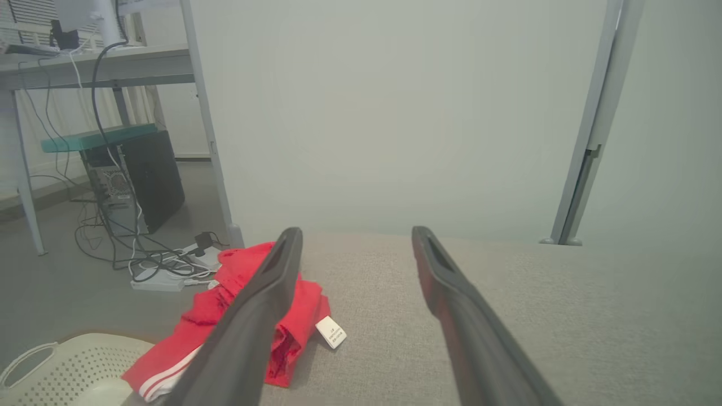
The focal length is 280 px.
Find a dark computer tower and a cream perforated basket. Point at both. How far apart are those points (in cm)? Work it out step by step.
Dark computer tower: pixel (144, 155), depth ~ 144.0 cm
Cream perforated basket: pixel (74, 379), depth ~ 60.0 cm
Difference in the image plane ~ 85.0 cm
Depth difference = 144.0 - 60.0 = 84.0 cm
Total distance = sqrt(difference in the image plane**2 + depth difference**2) = sqrt(85.0**2 + 84.0**2) = 119.5 cm
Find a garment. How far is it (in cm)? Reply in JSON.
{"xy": [154, 374], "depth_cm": 27.0}
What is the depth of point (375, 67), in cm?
67.5
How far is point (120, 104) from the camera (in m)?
1.540
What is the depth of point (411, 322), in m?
0.320
